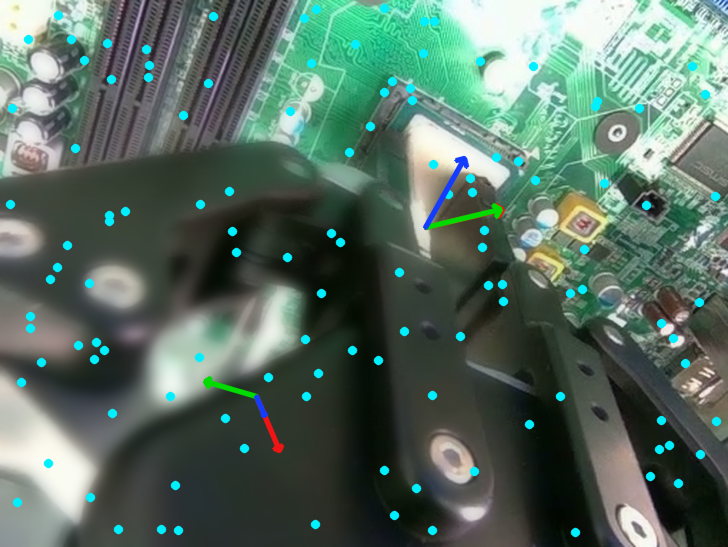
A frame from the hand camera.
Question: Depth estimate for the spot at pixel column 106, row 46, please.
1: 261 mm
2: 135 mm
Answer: 2: 135 mm

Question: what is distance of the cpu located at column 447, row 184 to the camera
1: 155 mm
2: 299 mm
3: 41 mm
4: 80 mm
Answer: 1: 155 mm

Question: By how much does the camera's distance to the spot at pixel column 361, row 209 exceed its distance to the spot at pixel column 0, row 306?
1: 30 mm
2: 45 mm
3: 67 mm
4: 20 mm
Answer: 2: 45 mm

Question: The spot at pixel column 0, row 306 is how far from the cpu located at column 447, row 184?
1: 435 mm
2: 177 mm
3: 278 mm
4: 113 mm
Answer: 4: 113 mm

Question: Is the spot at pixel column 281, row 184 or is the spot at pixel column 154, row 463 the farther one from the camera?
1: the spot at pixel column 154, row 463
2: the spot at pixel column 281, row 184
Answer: 2: the spot at pixel column 281, row 184

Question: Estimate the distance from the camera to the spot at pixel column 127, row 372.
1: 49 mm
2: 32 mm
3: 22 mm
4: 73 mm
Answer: 4: 73 mm

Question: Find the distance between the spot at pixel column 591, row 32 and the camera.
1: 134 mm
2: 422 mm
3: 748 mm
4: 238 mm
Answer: 1: 134 mm

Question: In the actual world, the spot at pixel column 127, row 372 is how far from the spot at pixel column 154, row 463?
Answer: 18 mm.

